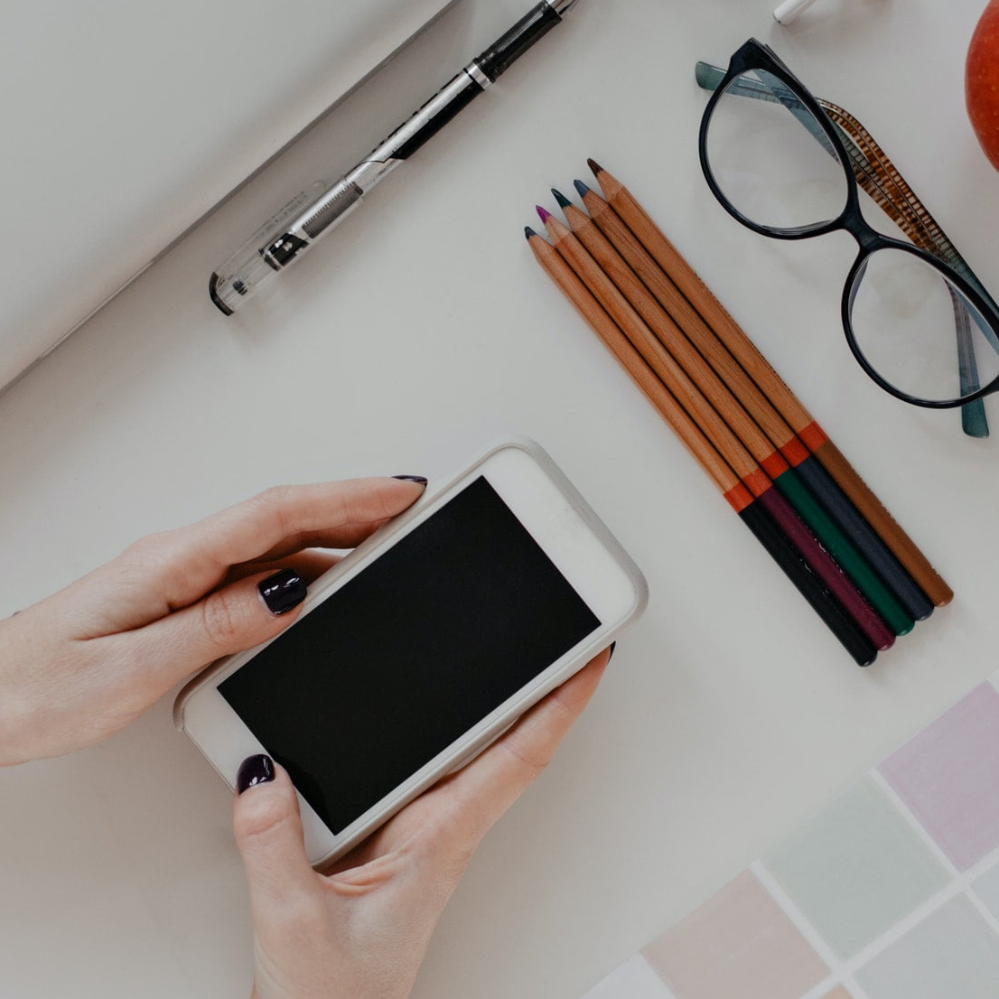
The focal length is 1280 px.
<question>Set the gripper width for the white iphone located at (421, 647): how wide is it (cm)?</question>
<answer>6.9 cm, roughly.</answer>
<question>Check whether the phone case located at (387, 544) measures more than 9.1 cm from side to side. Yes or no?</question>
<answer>no</answer>
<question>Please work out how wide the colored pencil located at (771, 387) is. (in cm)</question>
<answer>Something like 0.6 cm.</answer>
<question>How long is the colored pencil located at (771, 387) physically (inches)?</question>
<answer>About 7.0 in.</answer>
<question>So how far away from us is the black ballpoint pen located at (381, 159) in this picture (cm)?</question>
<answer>Around 39.5 cm.</answer>
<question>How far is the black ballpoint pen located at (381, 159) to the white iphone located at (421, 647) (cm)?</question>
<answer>Approximately 14.9 cm.</answer>
